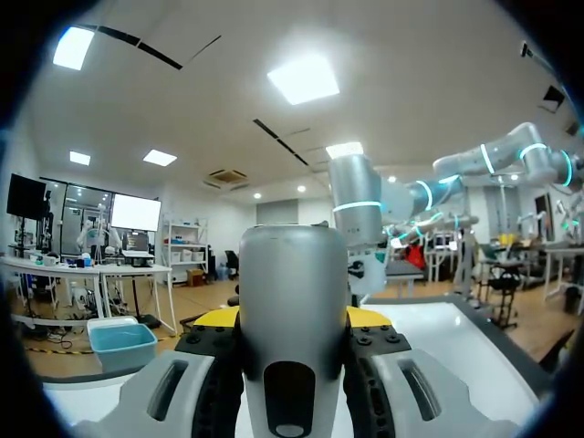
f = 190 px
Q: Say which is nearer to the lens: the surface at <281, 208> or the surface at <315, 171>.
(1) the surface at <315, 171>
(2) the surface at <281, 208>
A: 1
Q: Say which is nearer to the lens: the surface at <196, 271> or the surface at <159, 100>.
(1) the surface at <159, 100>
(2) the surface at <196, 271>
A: 1
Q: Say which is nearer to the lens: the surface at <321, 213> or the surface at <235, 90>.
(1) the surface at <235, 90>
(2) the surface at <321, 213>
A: 1
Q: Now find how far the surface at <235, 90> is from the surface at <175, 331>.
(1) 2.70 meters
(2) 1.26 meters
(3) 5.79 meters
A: 1
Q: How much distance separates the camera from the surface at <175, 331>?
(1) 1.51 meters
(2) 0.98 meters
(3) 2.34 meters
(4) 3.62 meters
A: 1
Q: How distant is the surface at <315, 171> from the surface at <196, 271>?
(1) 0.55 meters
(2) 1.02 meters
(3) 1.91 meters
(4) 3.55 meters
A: 4
